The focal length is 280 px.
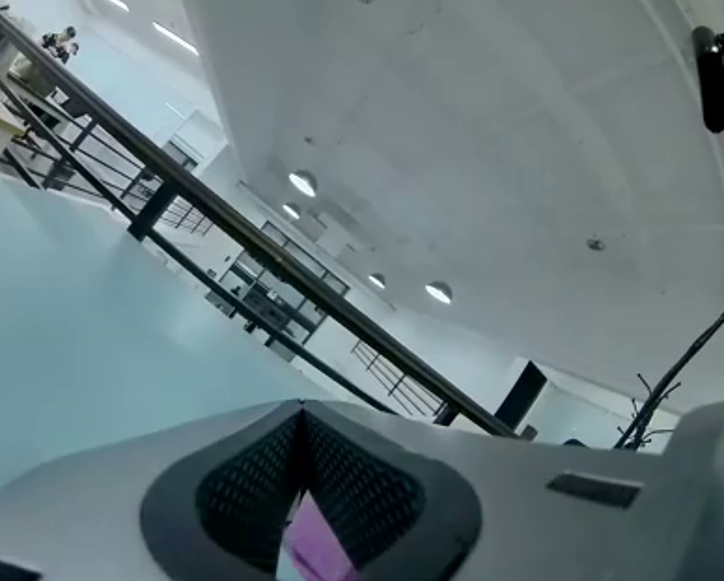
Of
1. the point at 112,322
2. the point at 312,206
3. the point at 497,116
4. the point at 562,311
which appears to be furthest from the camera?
the point at 312,206

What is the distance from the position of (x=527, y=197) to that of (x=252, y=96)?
373.5cm

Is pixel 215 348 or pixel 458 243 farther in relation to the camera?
pixel 458 243

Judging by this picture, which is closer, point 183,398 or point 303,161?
point 183,398

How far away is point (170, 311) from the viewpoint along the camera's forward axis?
509mm

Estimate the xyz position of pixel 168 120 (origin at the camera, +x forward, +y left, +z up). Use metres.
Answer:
(3.751, 3.410, 3.043)

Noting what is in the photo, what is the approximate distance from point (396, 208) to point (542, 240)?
7.383 feet

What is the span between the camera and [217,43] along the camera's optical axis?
189.1cm

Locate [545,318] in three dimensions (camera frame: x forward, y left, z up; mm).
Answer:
(4359, -2971, -503)

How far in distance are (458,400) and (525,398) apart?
4.453m

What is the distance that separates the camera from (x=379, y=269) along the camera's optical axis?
276.66 inches

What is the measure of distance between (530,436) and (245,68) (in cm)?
573.1

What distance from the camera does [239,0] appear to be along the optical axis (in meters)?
1.534

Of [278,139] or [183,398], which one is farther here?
[278,139]

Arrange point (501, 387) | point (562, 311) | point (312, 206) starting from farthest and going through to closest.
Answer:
1. point (312, 206)
2. point (501, 387)
3. point (562, 311)

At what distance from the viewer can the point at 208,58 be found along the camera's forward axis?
6.748ft

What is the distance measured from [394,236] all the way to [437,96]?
297.7cm

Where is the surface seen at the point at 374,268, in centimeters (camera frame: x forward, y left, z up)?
(705.3, -30.7, 55.0)

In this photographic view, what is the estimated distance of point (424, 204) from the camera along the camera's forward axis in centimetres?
413.6

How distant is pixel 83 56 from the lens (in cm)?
246.4

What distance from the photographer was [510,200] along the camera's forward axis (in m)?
3.188

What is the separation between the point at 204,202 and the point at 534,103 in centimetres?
282.8

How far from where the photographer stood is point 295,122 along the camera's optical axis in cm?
394.7
